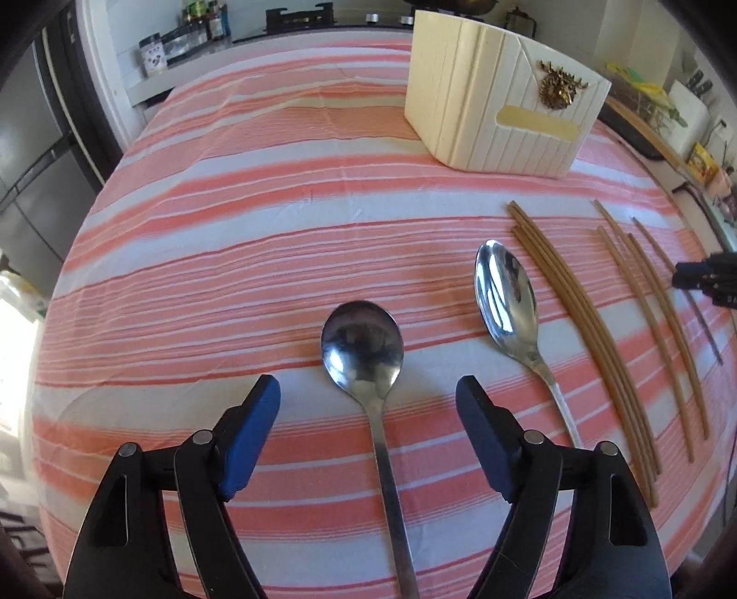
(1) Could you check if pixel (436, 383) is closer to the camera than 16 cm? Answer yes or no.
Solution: Yes.
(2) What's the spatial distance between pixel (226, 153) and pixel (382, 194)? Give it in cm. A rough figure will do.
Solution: 15
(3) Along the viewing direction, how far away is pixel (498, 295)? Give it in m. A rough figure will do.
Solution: 0.13
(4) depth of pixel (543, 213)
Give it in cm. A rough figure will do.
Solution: 19
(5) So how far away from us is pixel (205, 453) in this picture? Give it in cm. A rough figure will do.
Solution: 6
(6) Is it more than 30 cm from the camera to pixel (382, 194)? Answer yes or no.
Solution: No.
